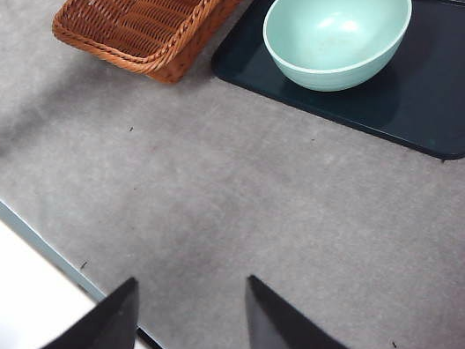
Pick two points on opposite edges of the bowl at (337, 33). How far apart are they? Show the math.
True span: about 11.0 cm
Opposite edges: (263, 38), (402, 38)
Span in the image = 402 - 263 = 139 px
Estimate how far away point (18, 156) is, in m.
0.493
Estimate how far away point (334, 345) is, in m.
0.082
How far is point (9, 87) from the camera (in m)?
0.559
